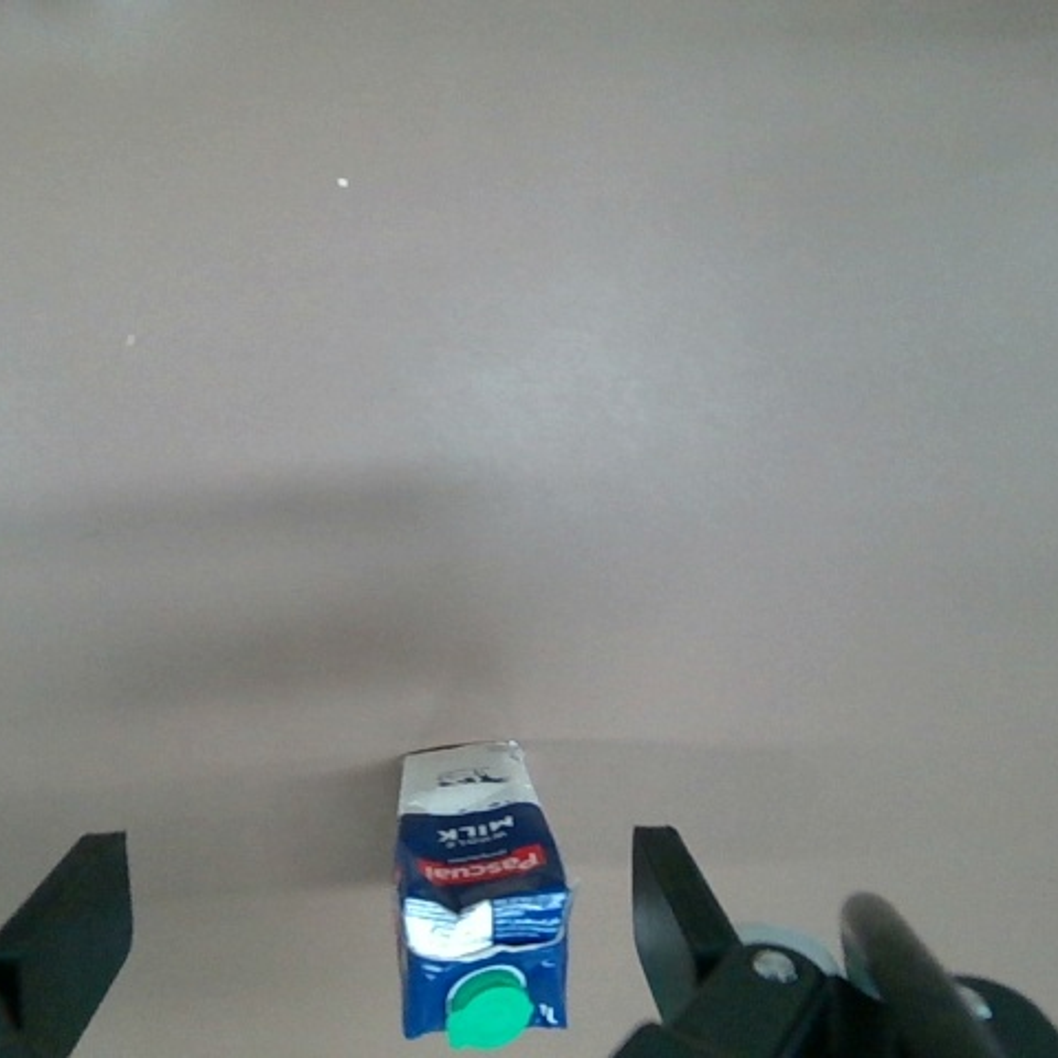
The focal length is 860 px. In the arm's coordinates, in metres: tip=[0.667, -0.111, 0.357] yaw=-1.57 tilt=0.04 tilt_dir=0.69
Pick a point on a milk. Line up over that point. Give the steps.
Milk: pixel (481, 926)
Going straight down, the gripper lands at: (428, 579)
Offset right in the image ≈ 0.025 m
Offset up in the image ≈ -0.110 m
Image right, in the arm's axes = (cos(yaw), sin(yaw)) = (cos(-1.57), sin(-1.57)) = (0.001, -1.000)
Image up, in the arm's axes = (-sin(yaw), cos(yaw)) = (1.000, 0.001)
Move = offset right × image right + offset up × image up = 0.025 × (0.001, -1.000) + (-0.110) × (1.000, 0.001) = (-0.110, -0.025) m
New position = tip + move = (0.667, -0.111) + (-0.110, -0.025) = (0.557, -0.136) m
Length of the move = √((-0.110)² + (-0.025)²) = 0.113 m
Lined up before the move (within 0.02 m)? 0.113 ≥ 0.02, so no
